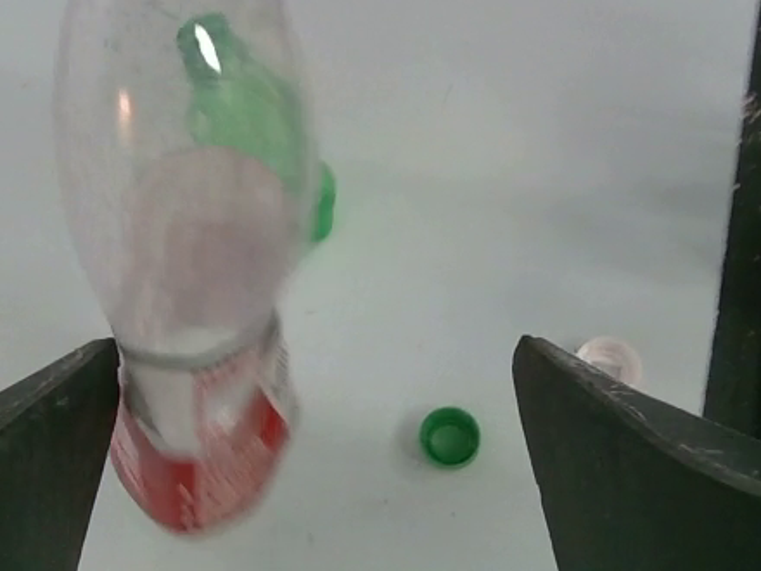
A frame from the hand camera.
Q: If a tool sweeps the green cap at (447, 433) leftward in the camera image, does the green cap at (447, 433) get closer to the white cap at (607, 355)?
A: No.
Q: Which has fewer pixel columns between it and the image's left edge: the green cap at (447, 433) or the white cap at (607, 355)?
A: The green cap.
